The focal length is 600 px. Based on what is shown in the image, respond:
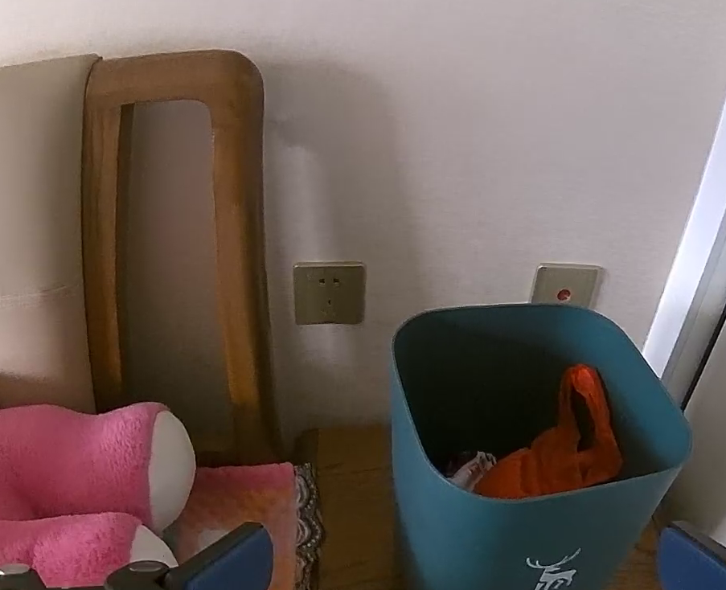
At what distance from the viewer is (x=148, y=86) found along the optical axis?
0.498 metres

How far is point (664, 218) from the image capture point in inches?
26.80

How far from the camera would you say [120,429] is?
546 millimetres

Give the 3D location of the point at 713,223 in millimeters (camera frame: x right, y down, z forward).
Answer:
(416, -101, 629)

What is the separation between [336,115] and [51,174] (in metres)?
0.294

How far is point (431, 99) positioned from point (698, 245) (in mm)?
379

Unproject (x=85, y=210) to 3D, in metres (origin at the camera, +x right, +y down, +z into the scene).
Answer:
(-0.279, -0.092, 0.546)

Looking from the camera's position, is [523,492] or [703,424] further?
[703,424]

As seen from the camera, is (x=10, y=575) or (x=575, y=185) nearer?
(x=10, y=575)

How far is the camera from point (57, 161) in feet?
1.666

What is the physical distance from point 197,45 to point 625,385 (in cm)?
53.5

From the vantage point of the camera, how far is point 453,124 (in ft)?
2.018

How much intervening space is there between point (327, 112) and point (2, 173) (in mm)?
338

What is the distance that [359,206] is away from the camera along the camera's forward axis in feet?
2.184

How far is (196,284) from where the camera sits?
2.038 ft

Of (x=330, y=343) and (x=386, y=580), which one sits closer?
(x=386, y=580)

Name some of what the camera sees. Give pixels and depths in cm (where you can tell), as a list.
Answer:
- teal trash bin [537,491]
- wooden nightstand [360,571]: 62.7 cm

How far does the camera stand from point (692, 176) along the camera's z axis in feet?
2.128
